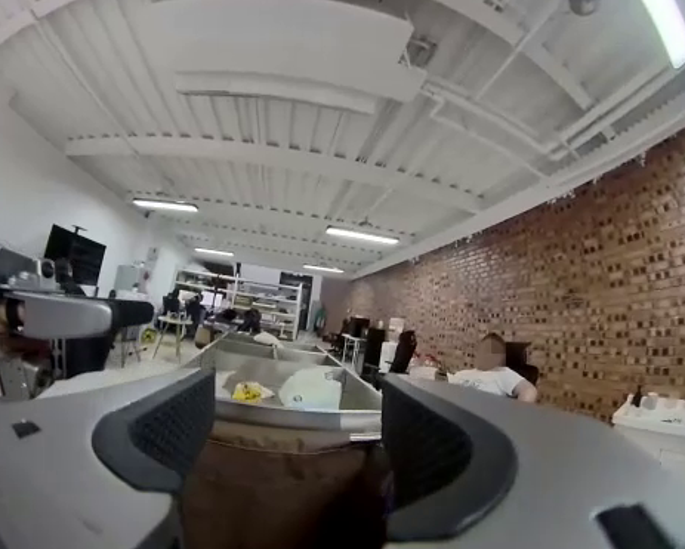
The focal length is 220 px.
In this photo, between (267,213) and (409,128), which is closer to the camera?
(409,128)

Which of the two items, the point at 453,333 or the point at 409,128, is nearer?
the point at 409,128

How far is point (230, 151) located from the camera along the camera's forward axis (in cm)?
202.5

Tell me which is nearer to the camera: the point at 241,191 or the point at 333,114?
the point at 333,114

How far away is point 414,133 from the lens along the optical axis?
1893 mm

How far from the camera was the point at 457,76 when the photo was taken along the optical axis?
1229 millimetres

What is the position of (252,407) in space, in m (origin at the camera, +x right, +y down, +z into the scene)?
(-0.140, 0.223, 0.320)

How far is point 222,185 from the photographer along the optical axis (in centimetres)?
289.0

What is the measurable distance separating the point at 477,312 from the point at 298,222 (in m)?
3.308

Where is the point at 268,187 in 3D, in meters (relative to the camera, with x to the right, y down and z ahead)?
(-1.047, -1.278, 2.970)

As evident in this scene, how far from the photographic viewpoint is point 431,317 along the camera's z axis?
11.957 ft

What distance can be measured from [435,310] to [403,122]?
2.765 m

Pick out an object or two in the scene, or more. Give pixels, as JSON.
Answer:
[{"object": "brown fabric bag", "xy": [277, 500]}]

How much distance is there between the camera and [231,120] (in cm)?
171.1

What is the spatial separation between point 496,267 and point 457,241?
83.6 centimetres

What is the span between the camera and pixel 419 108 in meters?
1.599

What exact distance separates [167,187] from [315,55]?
3.370 m

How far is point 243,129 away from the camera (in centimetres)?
185.0
